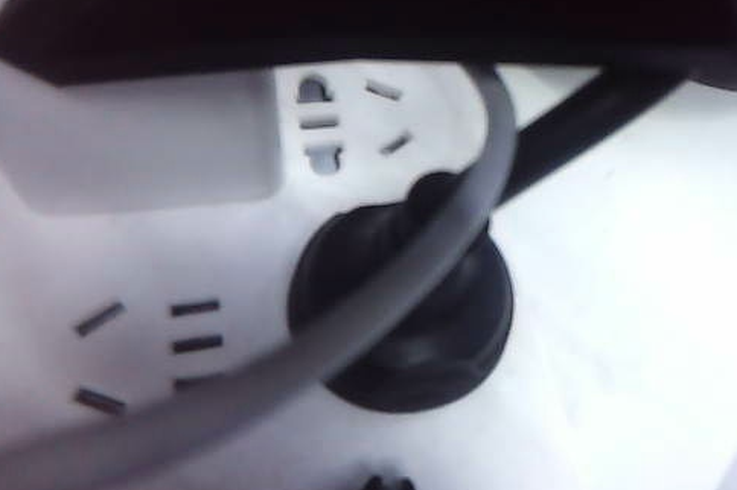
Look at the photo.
(1) What's the distance between the gripper's fingertips and the charger block at (131, 142)?
Solution: 0.063 m.
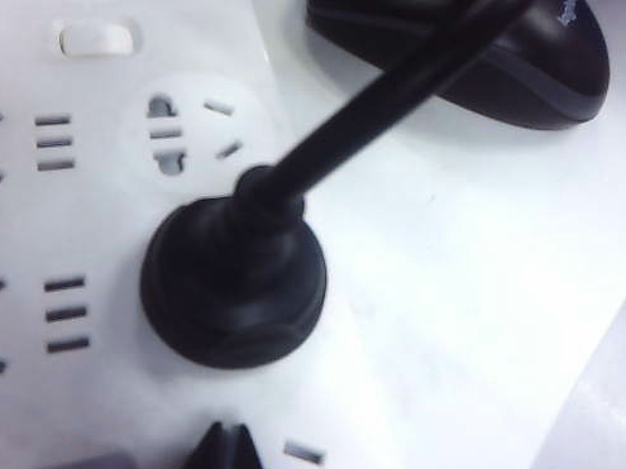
(2) What's the distance between the gripper's fingertips and the round black plug at (233, 280)?
Solution: 0.025 m.
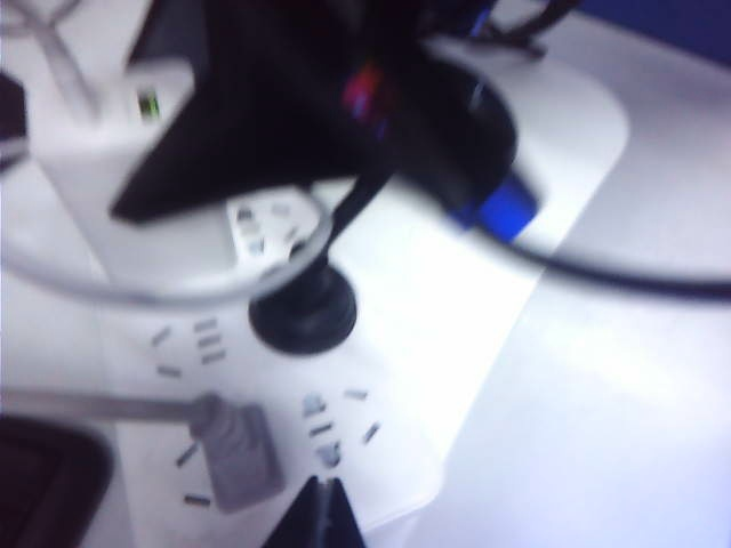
(3) What's the distance between the gripper's fingertips and the socket at (457, 343)?
Solution: 0.132 m.
